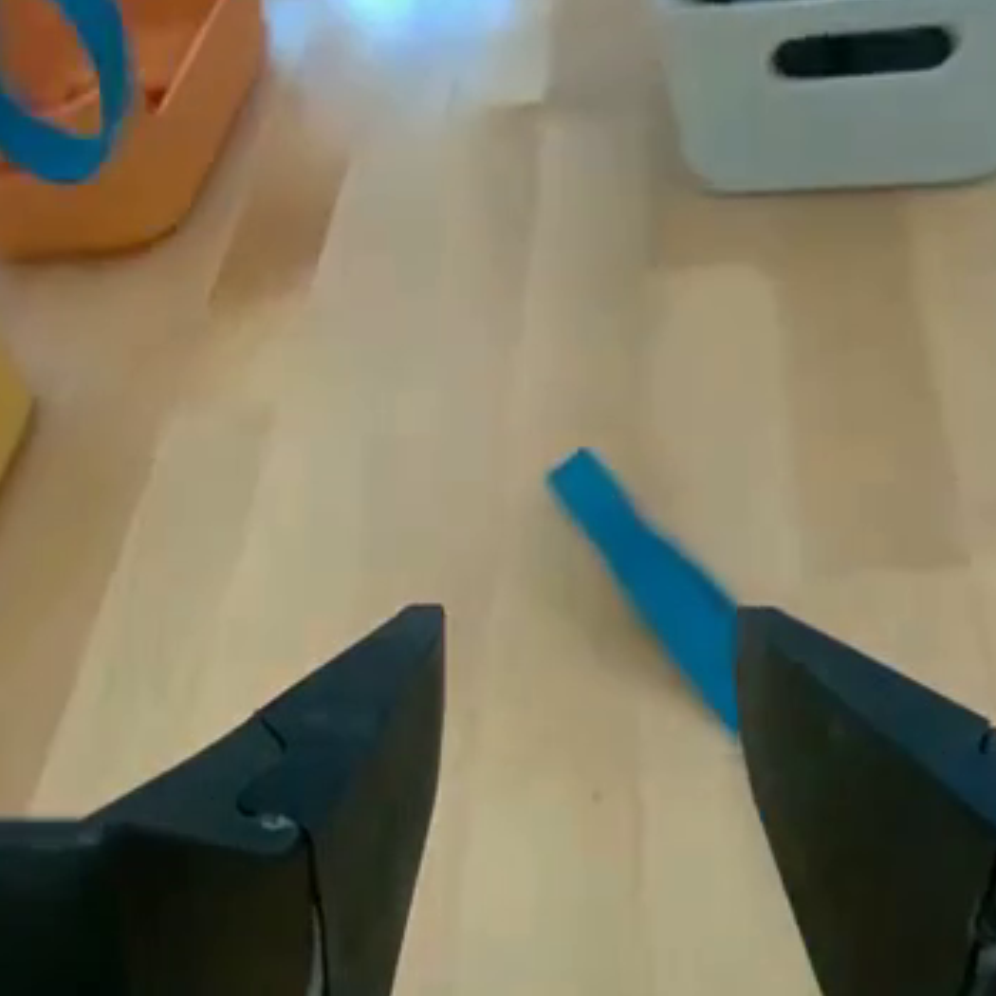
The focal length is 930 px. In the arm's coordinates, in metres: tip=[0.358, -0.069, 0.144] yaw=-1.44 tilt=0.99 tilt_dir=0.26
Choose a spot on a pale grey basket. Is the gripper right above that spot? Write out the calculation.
Pale grey basket: pixel (894, 126)
Where the gripper would land: (654, 927)
Offset right in the picture ≈ 0.112 m
Offset up in the picture ≈ 0.246 m
Picture right, in the arm's axes = (cos(yaw), sin(yaw)) = (cos(-1.44), sin(-1.44)) = (0.130, -0.991)
Picture up, in the arm's axes = (-sin(yaw), cos(yaw)) = (0.991, 0.130)
Move = offset right × picture right + offset up × picture up = 0.112 × (0.130, -0.991) + 0.246 × (0.991, 0.130) = (0.258, -0.079) m
Target = tip + move = (0.358, -0.069) + (0.258, -0.079) = (0.616, -0.148) m
Length of the move = √(0.258² + (-0.079)²) = 0.270 m
Lined up (within 0.02 m)? 0.270 ≥ 0.02, so no
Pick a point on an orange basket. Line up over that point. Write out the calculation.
Orange basket: pixel (27, 217)
Where the gripper would land: (654, 927)
Offset right in the picture ≈ -0.245 m
Offset up in the picture ≈ 0.294 m
Picture right, in the arm's axes = (cos(yaw), sin(yaw)) = (cos(-1.44), sin(-1.44)) = (0.130, -0.991)
Picture up, in the arm's axes = (-sin(yaw), cos(yaw)) = (0.991, 0.130)
Move = offset right × picture right + offset up × picture up = -0.245 × (0.130, -0.991) + 0.294 × (0.991, 0.130) = (0.260, 0.281) m
Target = tip + move = (0.358, -0.069) + (0.260, 0.281) = (0.618, 0.212) m
Length of the move = √(0.260² + 0.281²) = 0.383 m
Already lined up (within 0.02 m)? 0.383 ≥ 0.02, so no
